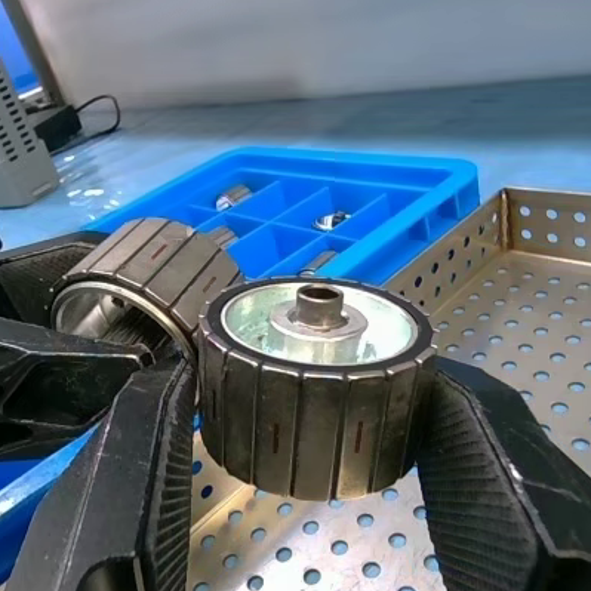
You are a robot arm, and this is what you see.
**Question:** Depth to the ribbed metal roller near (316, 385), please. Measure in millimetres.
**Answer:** 76 millimetres

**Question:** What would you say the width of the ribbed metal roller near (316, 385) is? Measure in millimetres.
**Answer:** 33 millimetres

